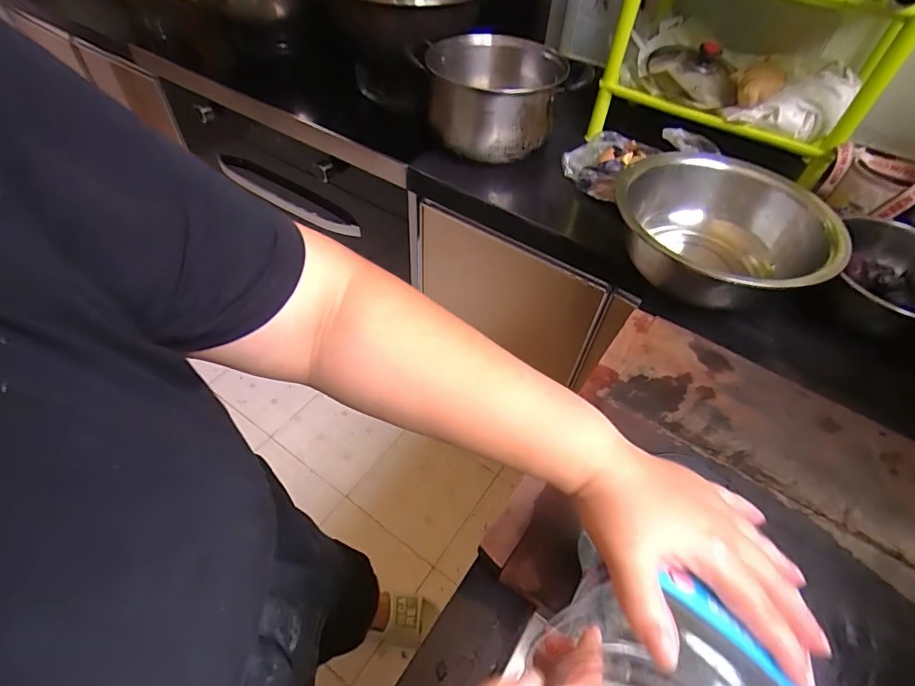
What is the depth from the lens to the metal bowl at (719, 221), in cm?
69.4
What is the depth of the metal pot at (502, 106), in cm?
88.2
